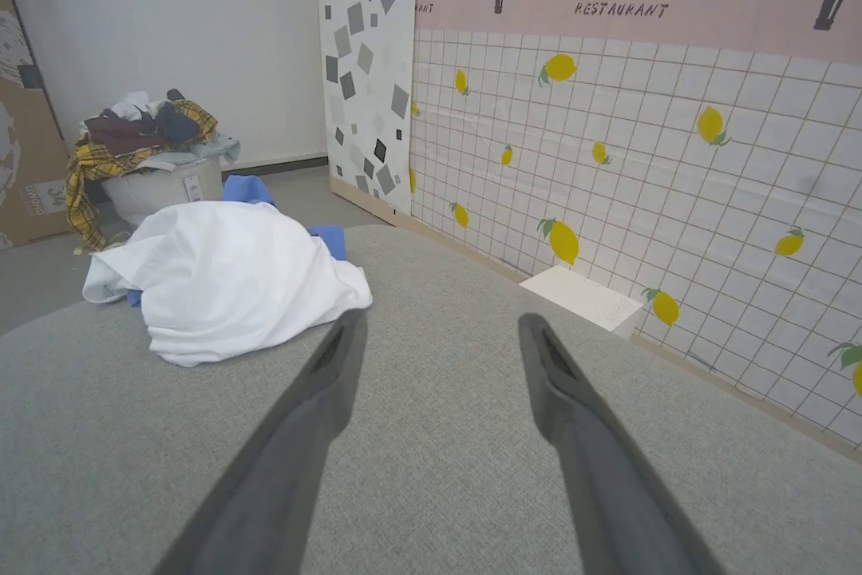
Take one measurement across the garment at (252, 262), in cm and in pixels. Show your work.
Physical size ≈ 21.5 cm
Edge pixels: (137, 309), (340, 227)
Size in pixels = √((340 − 137)² + (309 − 227)²) = 219 px
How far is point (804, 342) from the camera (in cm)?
64.8
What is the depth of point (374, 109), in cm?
130.3
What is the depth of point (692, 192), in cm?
70.8
